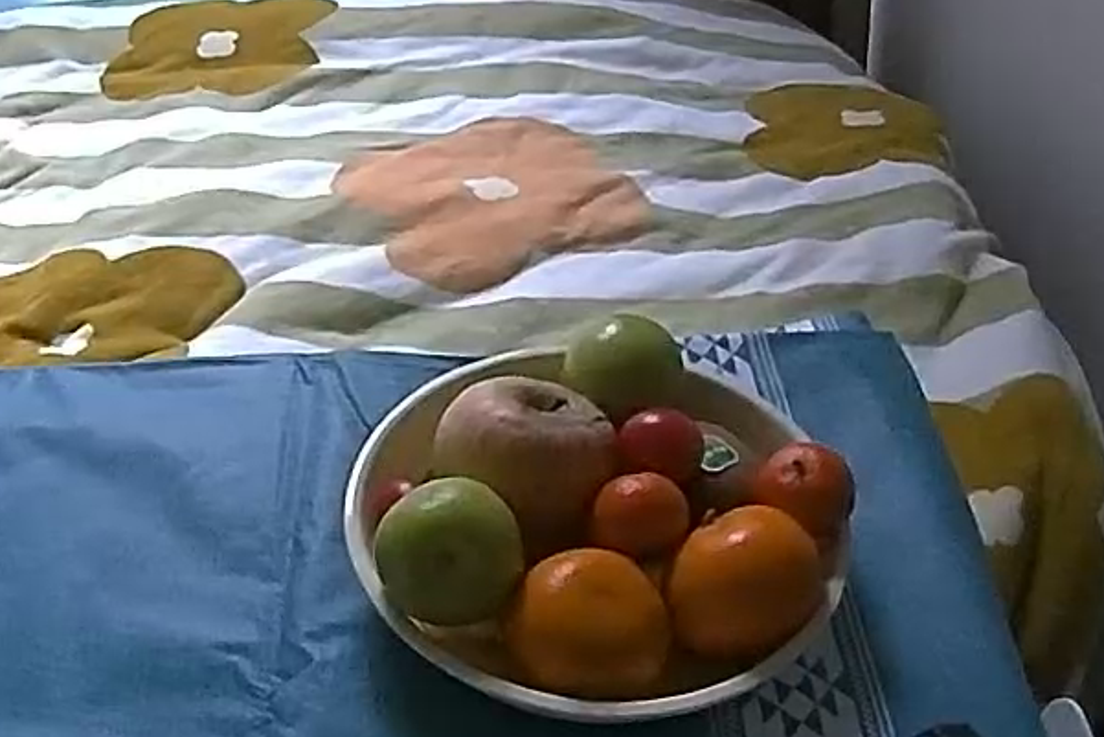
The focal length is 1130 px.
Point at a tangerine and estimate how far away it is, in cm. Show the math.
Location: (588, 616)
Edge pixels: (507, 612), (669, 632)
Size in pixels = sqrt((669 - 507)^2 + (632 - 612)^2) = 163 px
True size ≈ 5.7 cm
Depth = focal length * true size / size in pixels = 1130 * 5.7 / 163 = 39.5 cm
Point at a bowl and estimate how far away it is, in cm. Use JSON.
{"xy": [395, 449], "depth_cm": 47.3}
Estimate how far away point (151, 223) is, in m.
1.012
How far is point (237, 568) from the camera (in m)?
0.463
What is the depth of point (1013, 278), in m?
0.858
